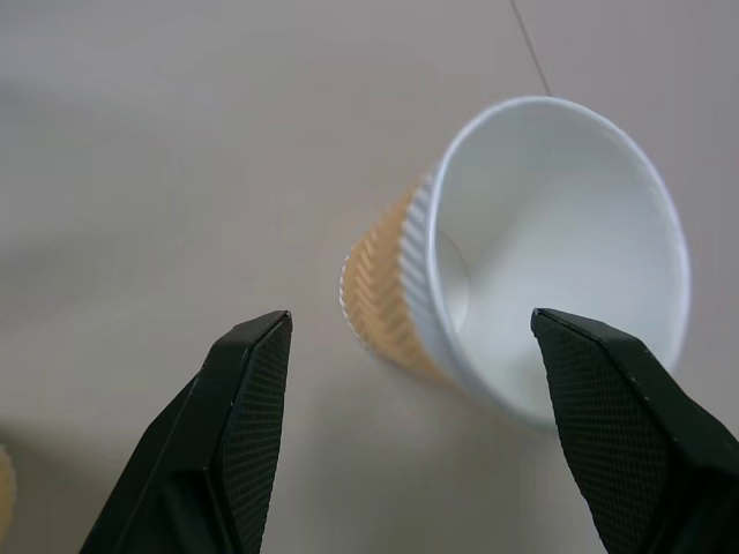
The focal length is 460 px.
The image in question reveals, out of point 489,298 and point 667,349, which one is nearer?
point 667,349

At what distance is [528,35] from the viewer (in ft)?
0.778

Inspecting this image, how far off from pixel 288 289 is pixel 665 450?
0.429 ft

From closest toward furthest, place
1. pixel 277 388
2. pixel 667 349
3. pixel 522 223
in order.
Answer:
pixel 277 388 < pixel 667 349 < pixel 522 223

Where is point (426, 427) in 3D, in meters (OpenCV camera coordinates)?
(0.024, 0.057, 0.175)

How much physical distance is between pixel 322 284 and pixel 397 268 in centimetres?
6.6

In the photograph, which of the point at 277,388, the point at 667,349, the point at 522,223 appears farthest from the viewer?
the point at 522,223

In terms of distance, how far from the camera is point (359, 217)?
18.5cm

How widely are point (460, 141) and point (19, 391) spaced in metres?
0.145

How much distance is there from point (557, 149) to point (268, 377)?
3.77 inches

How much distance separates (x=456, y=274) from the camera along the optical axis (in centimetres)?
19.2

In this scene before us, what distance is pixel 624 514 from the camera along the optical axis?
69 millimetres

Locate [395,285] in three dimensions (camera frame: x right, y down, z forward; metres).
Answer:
(0.008, 0.002, 0.117)

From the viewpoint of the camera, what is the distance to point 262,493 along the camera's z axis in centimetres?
7.6

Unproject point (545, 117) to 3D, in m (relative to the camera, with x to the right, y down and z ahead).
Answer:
(0.045, -0.040, 0.112)

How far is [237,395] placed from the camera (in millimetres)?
66

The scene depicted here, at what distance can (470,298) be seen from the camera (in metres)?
0.189

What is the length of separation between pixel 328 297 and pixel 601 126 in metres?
0.106

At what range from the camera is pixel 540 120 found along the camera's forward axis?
0.373 feet

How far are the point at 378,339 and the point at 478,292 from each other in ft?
0.171

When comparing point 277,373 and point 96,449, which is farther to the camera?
point 96,449

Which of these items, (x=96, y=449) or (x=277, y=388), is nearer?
(x=277, y=388)

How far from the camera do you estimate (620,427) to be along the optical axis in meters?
0.070
